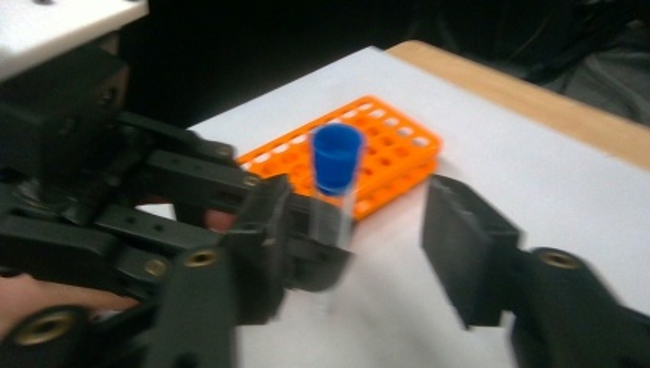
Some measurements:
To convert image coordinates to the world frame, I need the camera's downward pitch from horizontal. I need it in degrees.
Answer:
45
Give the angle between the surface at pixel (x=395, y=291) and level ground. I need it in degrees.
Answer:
0
